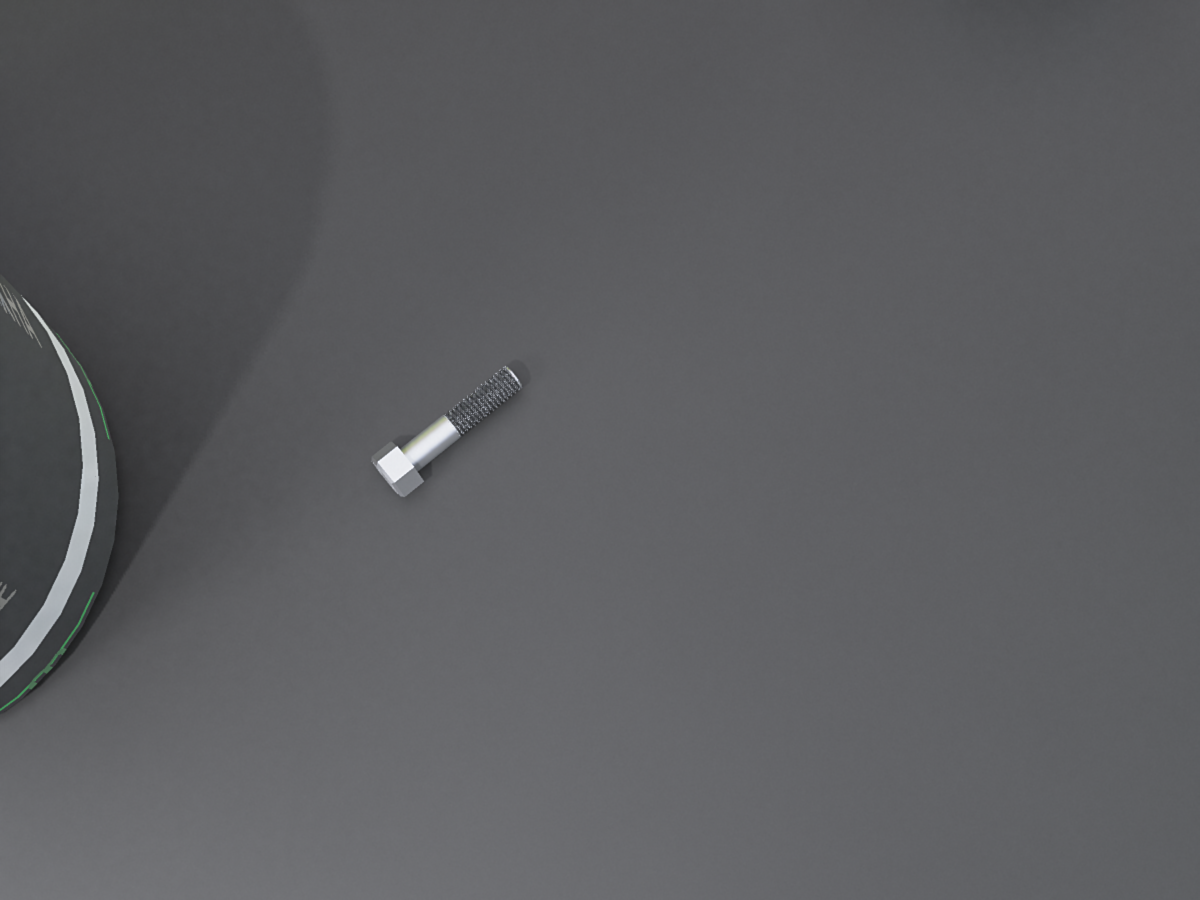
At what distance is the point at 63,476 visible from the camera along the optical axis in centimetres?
33.9

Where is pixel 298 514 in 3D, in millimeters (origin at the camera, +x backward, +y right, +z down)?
(-383, -51, 11)

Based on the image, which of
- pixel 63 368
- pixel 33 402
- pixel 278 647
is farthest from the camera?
pixel 278 647

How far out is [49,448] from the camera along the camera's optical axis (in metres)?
0.330

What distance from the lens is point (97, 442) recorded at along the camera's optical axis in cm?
36.5

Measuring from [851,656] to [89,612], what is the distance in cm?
12.8

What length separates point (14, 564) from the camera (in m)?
0.325

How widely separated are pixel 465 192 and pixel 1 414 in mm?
114

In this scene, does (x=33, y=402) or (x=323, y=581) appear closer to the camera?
(x=33, y=402)

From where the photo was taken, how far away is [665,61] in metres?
0.399

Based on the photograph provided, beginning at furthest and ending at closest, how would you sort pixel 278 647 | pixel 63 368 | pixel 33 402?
pixel 278 647, pixel 63 368, pixel 33 402

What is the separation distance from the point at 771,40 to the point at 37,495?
156mm

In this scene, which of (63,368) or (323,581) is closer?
(63,368)

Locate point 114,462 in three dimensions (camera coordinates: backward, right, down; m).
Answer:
(-0.377, -0.081, 0.002)

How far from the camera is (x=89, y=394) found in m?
0.371

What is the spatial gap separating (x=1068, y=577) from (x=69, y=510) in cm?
16.5

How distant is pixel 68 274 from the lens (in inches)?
15.40

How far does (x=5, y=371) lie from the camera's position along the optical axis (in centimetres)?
30.8

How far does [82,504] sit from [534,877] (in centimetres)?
9.5

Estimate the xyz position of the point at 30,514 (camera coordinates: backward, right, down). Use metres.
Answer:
(-0.325, -0.082, 0.009)

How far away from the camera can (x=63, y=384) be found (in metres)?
0.348

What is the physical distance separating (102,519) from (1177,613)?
179mm
